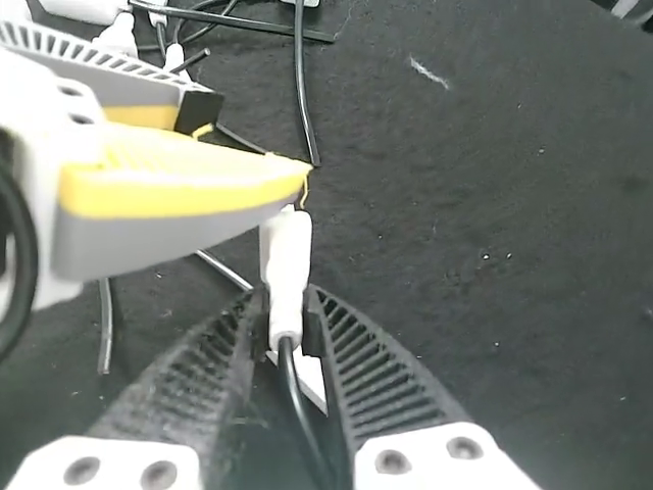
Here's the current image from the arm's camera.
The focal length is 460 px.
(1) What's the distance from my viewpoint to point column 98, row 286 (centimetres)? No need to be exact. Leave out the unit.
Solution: 21
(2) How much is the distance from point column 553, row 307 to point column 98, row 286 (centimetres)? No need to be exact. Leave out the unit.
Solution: 21
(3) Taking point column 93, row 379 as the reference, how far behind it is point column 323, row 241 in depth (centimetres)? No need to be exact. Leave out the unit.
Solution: 4
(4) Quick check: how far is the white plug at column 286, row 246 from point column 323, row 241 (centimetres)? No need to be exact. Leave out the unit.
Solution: 10
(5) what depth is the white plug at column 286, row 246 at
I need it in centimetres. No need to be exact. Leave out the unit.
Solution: 13
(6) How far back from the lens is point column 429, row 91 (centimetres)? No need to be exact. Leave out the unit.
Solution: 29
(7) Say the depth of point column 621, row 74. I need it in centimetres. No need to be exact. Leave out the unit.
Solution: 32
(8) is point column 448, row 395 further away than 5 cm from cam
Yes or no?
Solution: Yes
